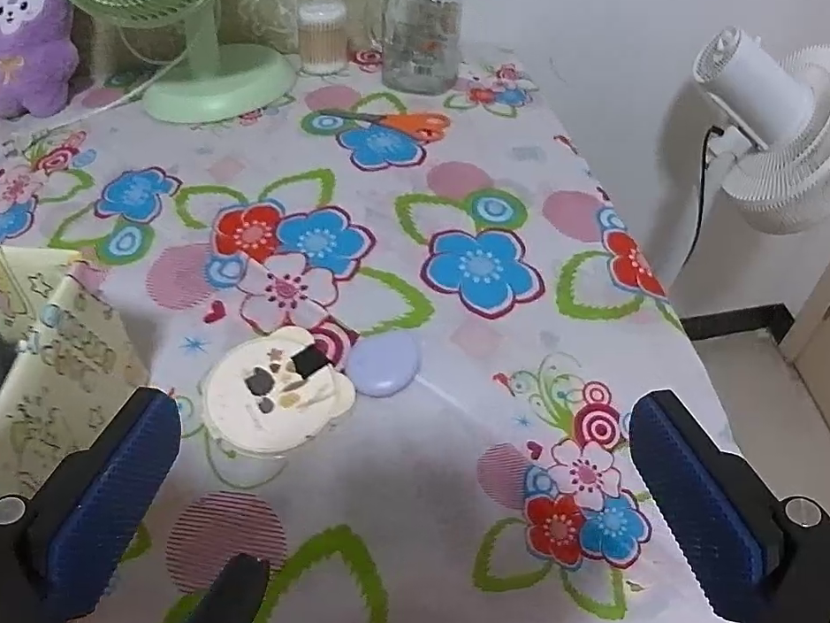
Question: Would you need to add to the white fan's x-coordinate to reach the centre's x?
Options: no | yes
Answer: no

Question: Sliding the camera sideways to get the white fan out of the shot quickest, which way should it move, right or left?
Options: left | right
Answer: left

